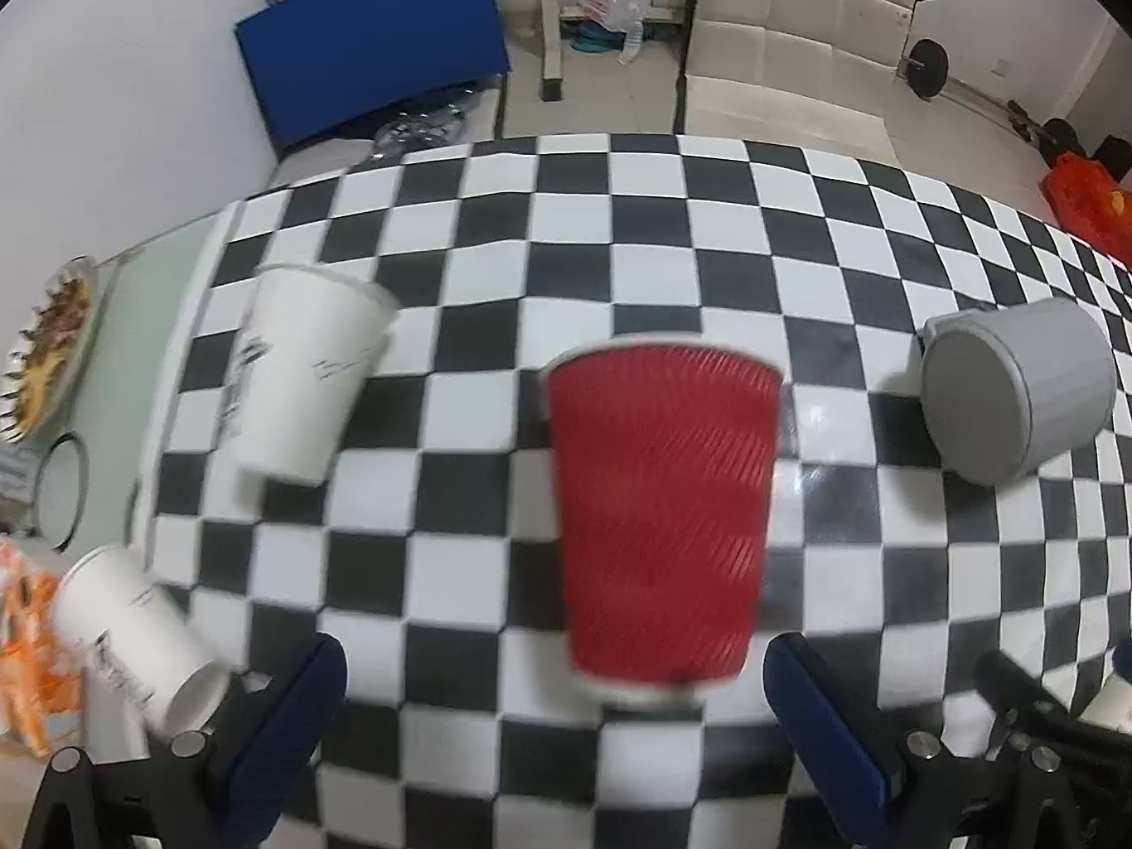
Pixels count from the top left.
Tell me the width of the red ribbed paper cup in the real world.

72mm

Hey, which is nearer the camera, the red ribbed paper cup or the checkered table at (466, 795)?

The red ribbed paper cup

The red ribbed paper cup at (661, 518) and the checkered table: distance?

156mm

